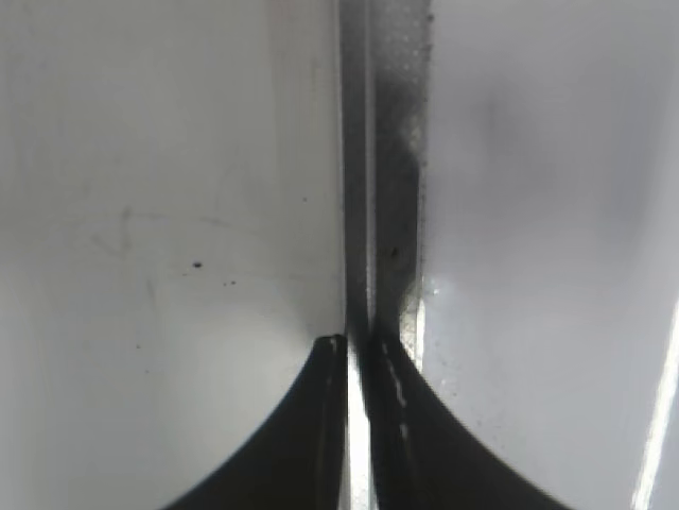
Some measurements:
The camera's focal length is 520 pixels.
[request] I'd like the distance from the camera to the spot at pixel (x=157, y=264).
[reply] The depth is 102 millimetres.
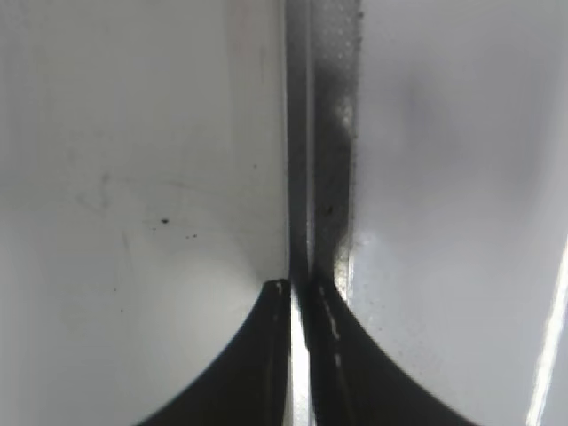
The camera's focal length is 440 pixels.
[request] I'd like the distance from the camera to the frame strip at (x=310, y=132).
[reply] The depth is 92 millimetres.
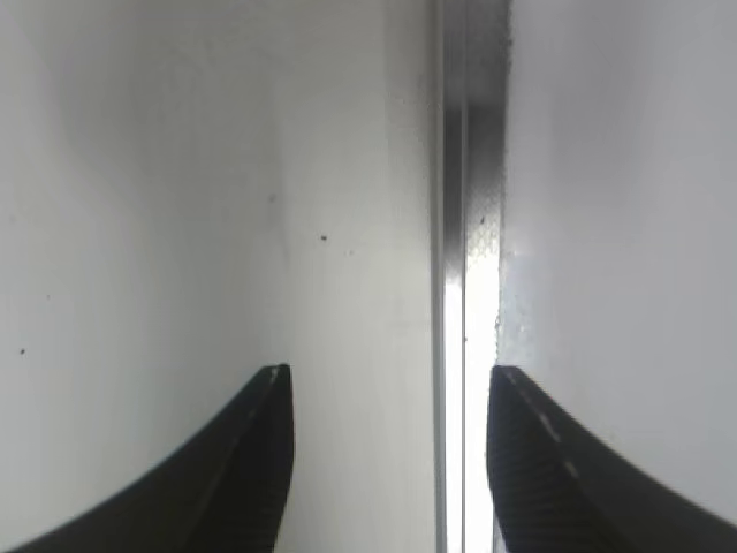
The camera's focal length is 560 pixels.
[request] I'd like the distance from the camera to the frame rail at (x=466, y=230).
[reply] The depth is 144 millimetres.
